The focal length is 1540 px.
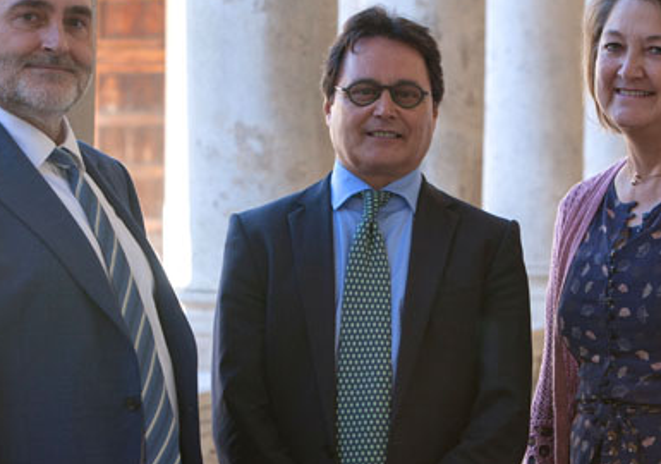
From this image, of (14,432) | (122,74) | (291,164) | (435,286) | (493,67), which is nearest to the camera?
(14,432)

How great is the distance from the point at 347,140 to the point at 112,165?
42 centimetres

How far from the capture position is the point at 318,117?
15.7ft

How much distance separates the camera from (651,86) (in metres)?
2.60

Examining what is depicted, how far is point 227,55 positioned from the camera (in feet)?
15.5

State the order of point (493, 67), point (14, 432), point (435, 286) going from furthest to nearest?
point (493, 67) → point (435, 286) → point (14, 432)

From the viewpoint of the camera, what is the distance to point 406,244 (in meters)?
2.71

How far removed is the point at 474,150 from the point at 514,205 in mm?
1654

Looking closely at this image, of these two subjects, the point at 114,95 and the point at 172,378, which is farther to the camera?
the point at 114,95

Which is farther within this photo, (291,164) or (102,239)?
(291,164)

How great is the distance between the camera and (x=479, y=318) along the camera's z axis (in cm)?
268

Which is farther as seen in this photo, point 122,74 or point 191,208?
point 122,74

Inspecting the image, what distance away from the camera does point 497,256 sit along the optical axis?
107 inches

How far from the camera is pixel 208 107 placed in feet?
15.6

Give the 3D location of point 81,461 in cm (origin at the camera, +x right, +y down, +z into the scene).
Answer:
(-37, 34, 227)

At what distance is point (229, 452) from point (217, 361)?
0.51 feet

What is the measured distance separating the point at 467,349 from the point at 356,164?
1.23 ft

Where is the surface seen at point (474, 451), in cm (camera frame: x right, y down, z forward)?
(24, 37, 257)

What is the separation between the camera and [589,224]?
2.73 metres

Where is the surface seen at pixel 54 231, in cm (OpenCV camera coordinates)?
(-41, 0, 230)

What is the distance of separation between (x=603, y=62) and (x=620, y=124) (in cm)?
11

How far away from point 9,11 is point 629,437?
1.21 metres

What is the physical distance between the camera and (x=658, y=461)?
2521 millimetres
